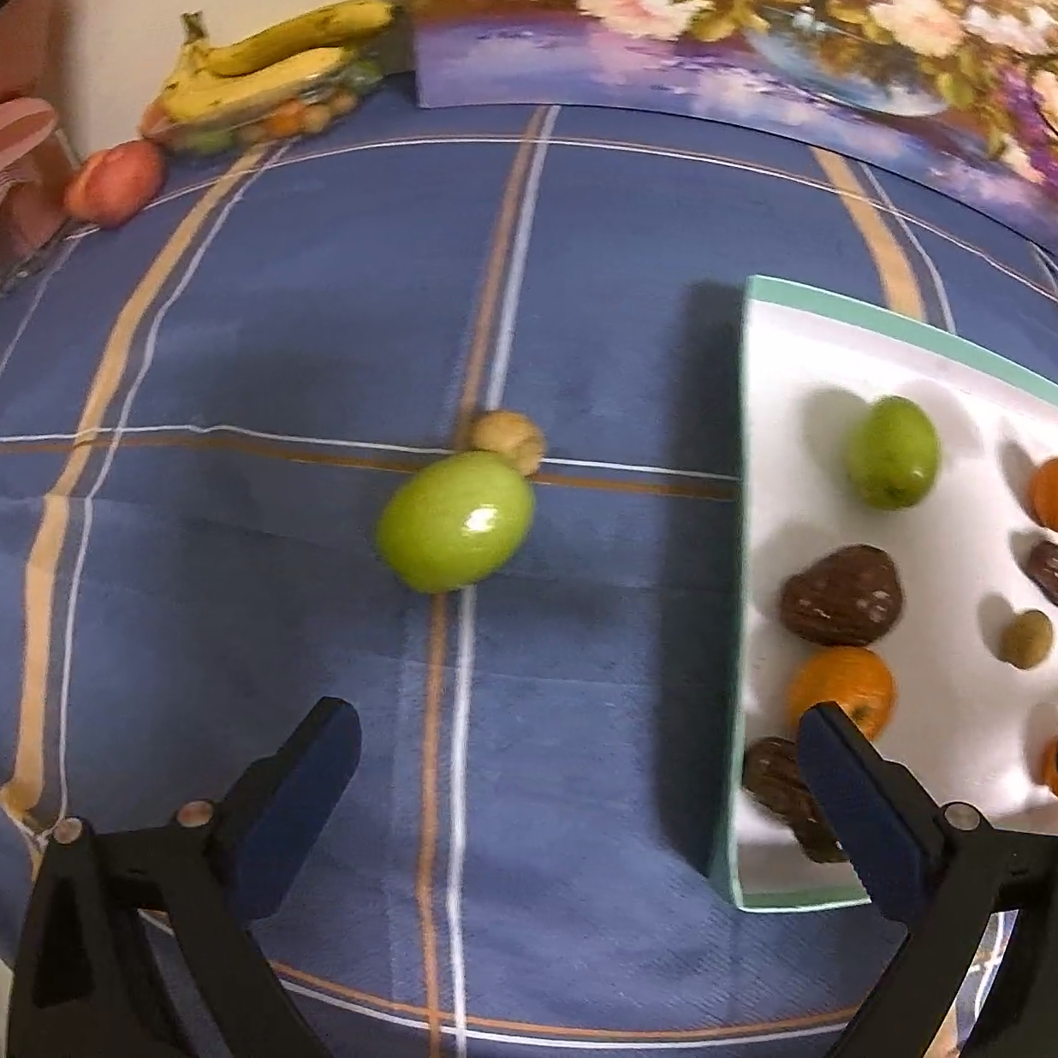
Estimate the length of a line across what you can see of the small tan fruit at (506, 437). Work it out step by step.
Real size ≈ 3.0 cm
Endpoints: (467, 420), (545, 454)
Size in the image = √((545 - 467)² + (454 - 420)²) = 85 px
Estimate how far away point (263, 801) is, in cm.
6.6
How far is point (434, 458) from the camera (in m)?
0.19
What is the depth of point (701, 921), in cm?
14.1
